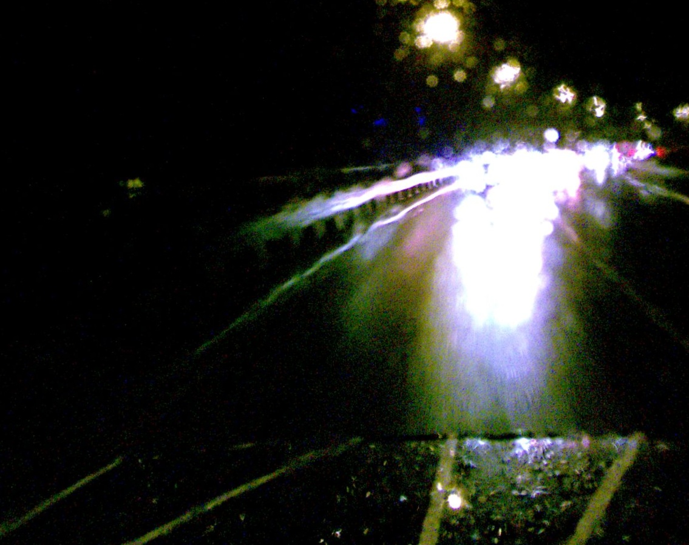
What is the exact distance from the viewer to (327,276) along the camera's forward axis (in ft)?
26.8

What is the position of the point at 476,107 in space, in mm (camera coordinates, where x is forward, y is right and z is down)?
(72964, 17833, -22305)

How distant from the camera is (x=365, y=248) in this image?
32.9ft

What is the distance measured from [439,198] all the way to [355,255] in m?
10.4

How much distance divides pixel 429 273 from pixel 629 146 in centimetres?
5688

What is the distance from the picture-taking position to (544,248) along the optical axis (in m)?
9.01

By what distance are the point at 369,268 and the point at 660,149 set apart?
2823 inches

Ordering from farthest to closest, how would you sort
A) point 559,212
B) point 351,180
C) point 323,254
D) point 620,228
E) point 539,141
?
point 539,141 → point 351,180 → point 559,212 → point 620,228 → point 323,254

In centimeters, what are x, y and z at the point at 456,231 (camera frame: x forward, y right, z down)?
(1148, 230, -79)

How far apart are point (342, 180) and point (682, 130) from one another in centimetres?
6661

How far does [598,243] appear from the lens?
918 centimetres

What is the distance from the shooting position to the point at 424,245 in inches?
396

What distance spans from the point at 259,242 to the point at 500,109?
2877 inches

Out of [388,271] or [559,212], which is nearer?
[388,271]

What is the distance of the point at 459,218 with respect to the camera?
13650 mm

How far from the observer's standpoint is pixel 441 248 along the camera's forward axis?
371 inches

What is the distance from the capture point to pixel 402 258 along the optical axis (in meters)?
8.93

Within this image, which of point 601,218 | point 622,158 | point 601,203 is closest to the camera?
point 601,218

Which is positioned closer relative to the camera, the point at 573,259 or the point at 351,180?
the point at 573,259

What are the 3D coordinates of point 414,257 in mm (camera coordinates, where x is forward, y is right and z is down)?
(8926, 1088, -216)

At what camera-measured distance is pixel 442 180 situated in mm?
25462

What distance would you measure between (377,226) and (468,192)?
972cm

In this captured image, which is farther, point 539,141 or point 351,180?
point 539,141
